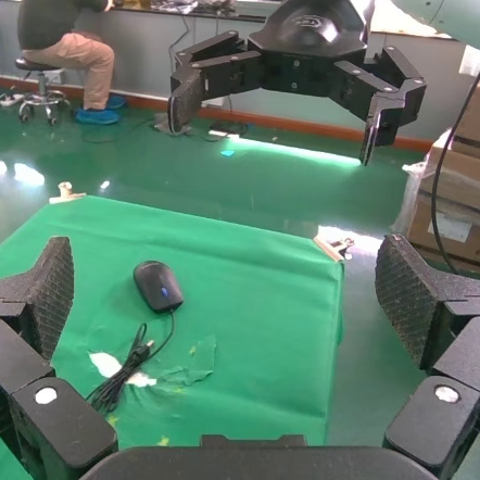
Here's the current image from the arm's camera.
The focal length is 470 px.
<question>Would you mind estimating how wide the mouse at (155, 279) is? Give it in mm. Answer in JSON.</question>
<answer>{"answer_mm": 55}</answer>
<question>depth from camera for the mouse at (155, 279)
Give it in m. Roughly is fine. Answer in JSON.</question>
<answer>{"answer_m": 0.73}</answer>
